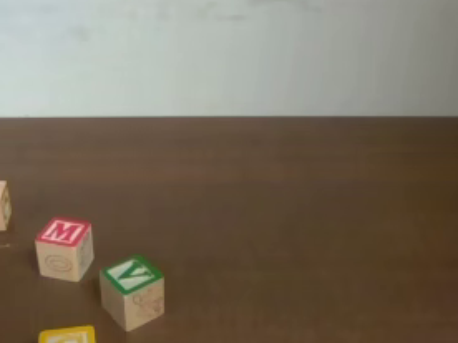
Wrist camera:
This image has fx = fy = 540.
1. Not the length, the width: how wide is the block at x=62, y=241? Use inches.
1.5 in
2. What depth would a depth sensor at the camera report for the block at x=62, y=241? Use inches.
14.5 in
